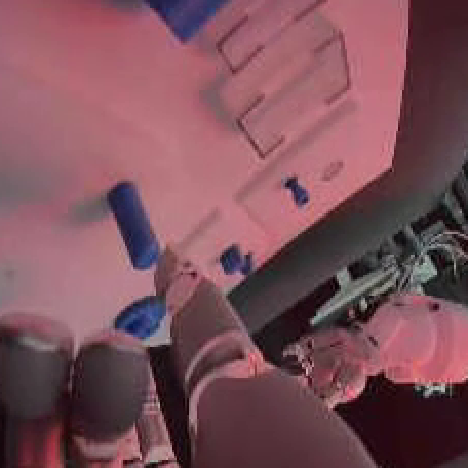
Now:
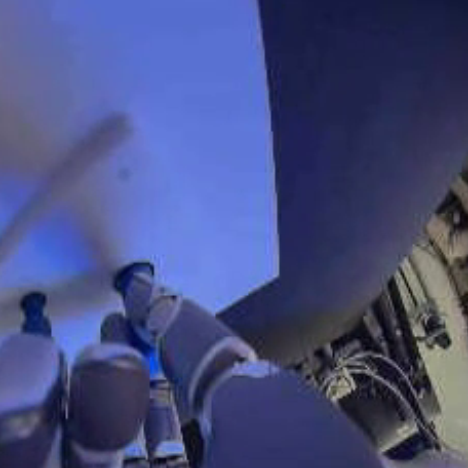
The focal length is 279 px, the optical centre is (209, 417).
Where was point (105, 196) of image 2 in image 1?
[336, 132]
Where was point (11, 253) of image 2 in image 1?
[294, 156]
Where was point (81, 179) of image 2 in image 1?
[331, 125]
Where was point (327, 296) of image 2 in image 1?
[417, 181]
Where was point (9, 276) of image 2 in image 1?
[288, 167]
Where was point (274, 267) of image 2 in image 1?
[388, 164]
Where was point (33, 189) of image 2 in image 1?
[315, 128]
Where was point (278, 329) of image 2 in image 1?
[382, 208]
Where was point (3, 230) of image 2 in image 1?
[296, 145]
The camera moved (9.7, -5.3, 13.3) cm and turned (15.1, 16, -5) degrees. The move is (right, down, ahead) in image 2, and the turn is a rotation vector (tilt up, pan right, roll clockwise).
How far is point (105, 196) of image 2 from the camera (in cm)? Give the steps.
Same point in image 1: (336, 132)
Lens distortion: too large to triangulate
Depth: about 8.8 cm
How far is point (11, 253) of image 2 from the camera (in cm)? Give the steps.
Same point in image 1: (294, 156)
Lens distortion: too large to triangulate
Depth: about 8.3 cm
